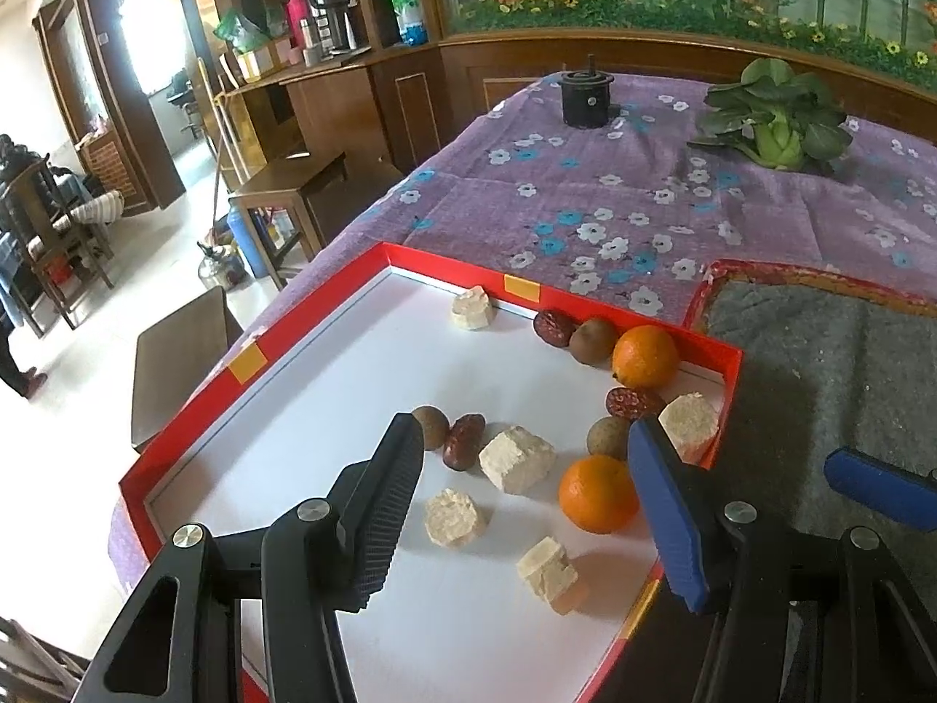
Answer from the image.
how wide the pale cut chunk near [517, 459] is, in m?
0.028 metres
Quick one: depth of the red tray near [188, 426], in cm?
21.6 centimetres
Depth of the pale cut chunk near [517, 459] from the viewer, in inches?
7.0 inches
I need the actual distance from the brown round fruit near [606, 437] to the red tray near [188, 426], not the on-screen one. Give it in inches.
9.7 inches
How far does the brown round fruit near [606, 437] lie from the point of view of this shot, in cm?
19.2 centimetres
